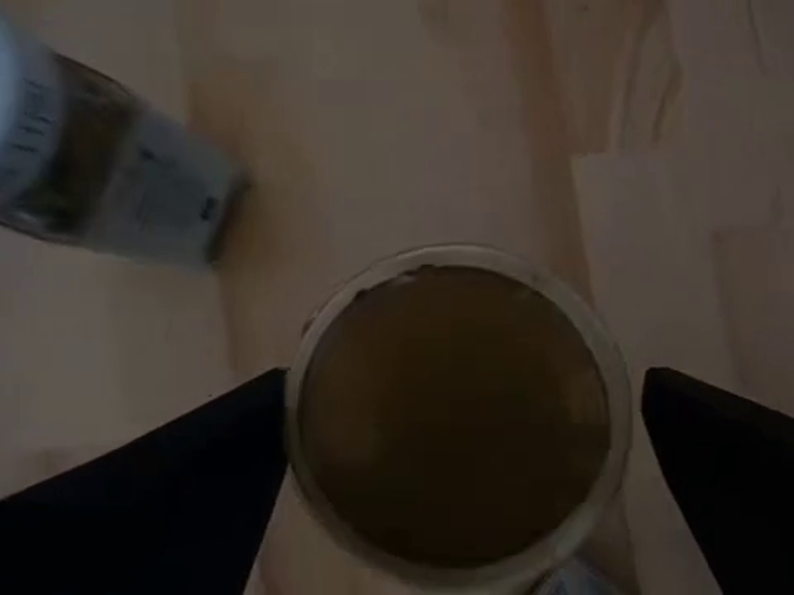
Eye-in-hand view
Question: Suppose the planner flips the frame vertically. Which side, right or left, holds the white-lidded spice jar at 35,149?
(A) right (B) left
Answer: (B) left

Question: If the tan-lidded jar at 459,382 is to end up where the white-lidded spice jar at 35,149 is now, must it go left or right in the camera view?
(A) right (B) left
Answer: (B) left

